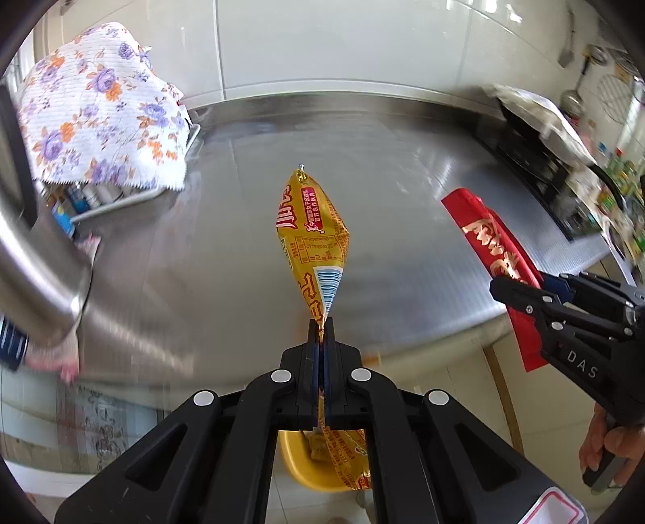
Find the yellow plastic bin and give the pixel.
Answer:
(300, 464)

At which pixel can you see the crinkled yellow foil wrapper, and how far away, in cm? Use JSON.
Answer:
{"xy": [313, 234], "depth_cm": 13.2}

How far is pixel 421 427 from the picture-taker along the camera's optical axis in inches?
2.40

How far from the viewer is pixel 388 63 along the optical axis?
0.415 meters

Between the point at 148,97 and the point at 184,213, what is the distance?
23.1 centimetres

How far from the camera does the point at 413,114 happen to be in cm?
52.1

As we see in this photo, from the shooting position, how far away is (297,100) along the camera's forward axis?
46.0cm

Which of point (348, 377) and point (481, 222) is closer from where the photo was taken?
point (348, 377)

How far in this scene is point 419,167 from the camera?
356mm

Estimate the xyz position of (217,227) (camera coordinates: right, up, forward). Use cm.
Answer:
(-11.8, 4.3, 26.3)

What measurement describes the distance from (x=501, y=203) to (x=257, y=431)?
1.444 feet

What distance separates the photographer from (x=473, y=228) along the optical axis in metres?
0.155

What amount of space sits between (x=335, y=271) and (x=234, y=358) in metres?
0.120

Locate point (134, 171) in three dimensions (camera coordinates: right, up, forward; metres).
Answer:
(-0.260, 0.129, 0.253)

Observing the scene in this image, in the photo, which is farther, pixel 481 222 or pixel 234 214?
pixel 234 214

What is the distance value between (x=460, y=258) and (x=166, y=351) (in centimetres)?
31.1

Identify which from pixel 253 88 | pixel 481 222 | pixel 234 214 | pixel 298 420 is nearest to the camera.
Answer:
pixel 298 420

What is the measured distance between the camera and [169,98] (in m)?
0.283

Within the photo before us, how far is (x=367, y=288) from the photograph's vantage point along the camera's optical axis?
22.2 cm
